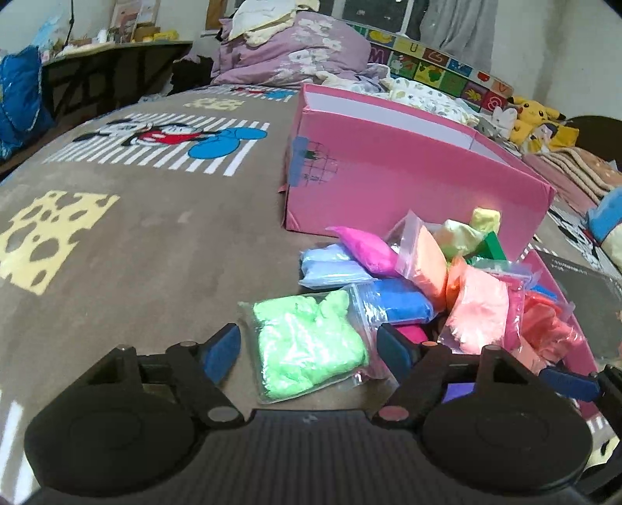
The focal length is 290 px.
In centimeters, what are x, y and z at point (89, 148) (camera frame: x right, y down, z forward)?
(-34.6, -17.5, 33.8)

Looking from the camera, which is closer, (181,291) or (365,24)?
(181,291)

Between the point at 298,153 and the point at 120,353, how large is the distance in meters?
0.181

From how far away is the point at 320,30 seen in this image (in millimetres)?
999

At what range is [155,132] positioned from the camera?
0.408 meters

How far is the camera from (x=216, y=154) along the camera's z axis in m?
0.361

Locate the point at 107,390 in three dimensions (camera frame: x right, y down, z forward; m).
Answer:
(-0.052, 0.034, 0.057)

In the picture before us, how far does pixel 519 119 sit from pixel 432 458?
80.79 inches

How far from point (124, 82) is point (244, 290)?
6.937ft

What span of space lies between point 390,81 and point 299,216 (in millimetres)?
995

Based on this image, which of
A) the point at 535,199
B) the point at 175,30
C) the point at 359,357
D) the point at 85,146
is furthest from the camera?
the point at 175,30

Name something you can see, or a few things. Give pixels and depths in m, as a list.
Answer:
- light green bag (307,342): 0.147 m
- open pink box (408,175): 0.218 m

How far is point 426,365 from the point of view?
8.3 cm

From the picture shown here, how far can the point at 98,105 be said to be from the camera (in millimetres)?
1371

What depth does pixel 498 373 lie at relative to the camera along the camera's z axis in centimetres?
7.6

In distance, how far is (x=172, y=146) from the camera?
36.7 cm

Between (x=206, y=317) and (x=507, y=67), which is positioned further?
(x=507, y=67)

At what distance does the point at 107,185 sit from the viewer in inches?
10.26
